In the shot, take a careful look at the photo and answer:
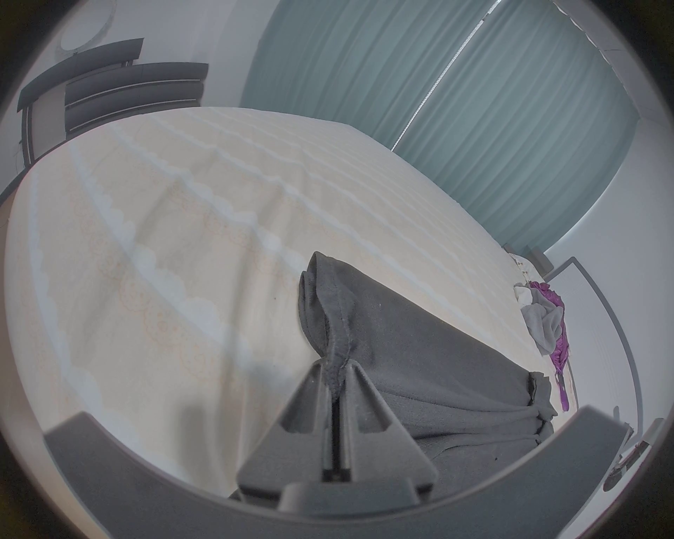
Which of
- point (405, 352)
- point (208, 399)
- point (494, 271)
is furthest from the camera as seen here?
point (494, 271)

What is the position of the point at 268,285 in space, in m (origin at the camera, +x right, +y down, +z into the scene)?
(-0.046, 0.011, 0.118)

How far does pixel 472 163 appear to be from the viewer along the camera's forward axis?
1054 millimetres

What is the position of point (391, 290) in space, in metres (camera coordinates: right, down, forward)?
(0.050, 0.018, 0.160)

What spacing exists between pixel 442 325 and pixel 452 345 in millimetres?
23

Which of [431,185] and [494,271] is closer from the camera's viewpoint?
[494,271]

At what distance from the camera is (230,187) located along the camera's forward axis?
15.6 centimetres

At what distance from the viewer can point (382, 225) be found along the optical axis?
0.24 meters

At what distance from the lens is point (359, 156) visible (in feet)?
1.50

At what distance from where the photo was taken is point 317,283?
0.12m

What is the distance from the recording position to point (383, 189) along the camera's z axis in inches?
13.87

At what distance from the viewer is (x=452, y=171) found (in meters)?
1.15

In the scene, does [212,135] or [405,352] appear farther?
[212,135]

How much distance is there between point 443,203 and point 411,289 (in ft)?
2.18

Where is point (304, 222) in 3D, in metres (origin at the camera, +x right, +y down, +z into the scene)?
(-0.031, -0.046, 0.173)

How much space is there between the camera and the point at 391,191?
368mm

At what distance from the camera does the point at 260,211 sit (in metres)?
0.15

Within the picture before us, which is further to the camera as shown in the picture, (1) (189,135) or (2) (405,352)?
(1) (189,135)

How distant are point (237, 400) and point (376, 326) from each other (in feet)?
0.33

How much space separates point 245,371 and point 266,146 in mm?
313

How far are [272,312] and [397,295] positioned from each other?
10.7 centimetres

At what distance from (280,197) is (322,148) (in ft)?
0.85

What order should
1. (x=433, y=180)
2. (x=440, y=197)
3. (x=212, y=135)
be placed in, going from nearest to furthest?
(x=212, y=135), (x=440, y=197), (x=433, y=180)
